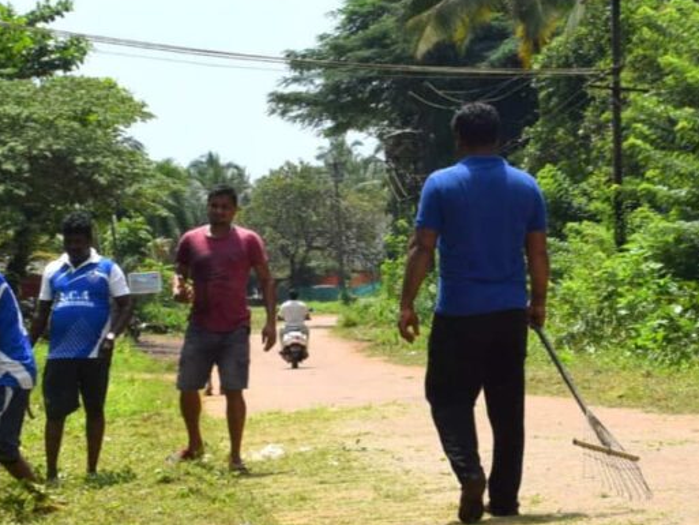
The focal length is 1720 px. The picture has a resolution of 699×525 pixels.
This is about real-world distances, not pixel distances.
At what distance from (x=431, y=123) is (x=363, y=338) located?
1328 centimetres

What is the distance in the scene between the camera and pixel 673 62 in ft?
91.0

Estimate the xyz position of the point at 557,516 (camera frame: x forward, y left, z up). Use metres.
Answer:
(7.69, -0.93, -1.13)

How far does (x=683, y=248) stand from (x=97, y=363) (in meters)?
15.0

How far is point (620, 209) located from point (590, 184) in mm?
4183

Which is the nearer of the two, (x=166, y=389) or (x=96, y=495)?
(x=96, y=495)

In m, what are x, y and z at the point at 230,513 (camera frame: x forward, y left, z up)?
(8.46, 0.58, -1.23)

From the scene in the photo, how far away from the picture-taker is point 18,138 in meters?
36.9

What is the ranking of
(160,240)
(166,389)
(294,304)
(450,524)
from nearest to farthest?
(450,524)
(166,389)
(294,304)
(160,240)

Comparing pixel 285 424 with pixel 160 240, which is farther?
pixel 160 240

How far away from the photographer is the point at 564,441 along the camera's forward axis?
1189cm

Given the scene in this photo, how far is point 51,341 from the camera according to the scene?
1060 centimetres

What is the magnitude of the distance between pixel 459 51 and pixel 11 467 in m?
42.4

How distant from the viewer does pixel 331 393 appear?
20667mm

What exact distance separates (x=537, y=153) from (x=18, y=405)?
36.1 meters

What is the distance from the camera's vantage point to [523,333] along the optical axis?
307 inches

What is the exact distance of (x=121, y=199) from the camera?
126ft

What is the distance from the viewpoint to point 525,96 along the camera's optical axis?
5369 centimetres

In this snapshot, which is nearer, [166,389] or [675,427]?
[675,427]

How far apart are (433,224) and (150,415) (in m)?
9.56

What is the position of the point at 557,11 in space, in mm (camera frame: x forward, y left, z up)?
(42436, -5157, 6201)

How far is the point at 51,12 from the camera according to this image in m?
54.6

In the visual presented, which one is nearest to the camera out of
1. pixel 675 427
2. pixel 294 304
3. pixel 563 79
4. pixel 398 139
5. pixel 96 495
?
pixel 96 495
